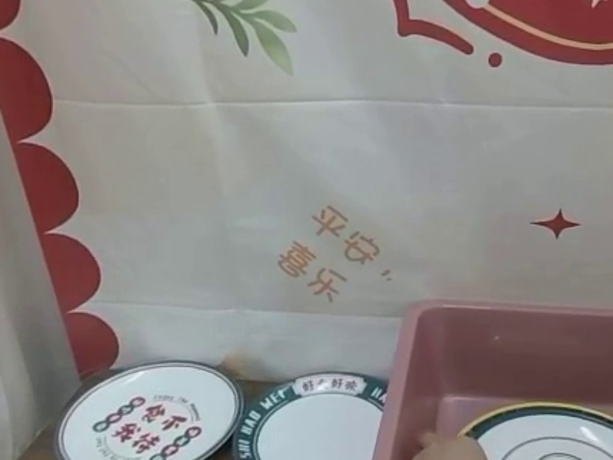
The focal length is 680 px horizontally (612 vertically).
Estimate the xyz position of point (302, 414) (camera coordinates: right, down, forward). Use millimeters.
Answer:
(-4, 299, 1004)

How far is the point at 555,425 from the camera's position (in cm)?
60.6

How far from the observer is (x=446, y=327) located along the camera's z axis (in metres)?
0.688

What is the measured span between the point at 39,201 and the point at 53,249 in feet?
0.204

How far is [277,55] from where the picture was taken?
581 millimetres

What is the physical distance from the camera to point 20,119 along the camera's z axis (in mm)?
655

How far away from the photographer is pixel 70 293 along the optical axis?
762 mm

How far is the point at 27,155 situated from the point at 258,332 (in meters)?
0.300

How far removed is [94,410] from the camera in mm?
743

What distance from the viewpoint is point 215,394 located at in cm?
74.7

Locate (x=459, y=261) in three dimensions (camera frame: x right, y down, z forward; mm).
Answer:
(152, 35, 662)

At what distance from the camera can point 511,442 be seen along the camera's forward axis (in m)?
0.597

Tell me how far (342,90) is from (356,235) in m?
0.162

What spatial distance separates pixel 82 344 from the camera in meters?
0.795

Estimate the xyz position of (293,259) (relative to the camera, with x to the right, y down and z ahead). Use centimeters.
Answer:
(-1.1, 3.3, 69.2)
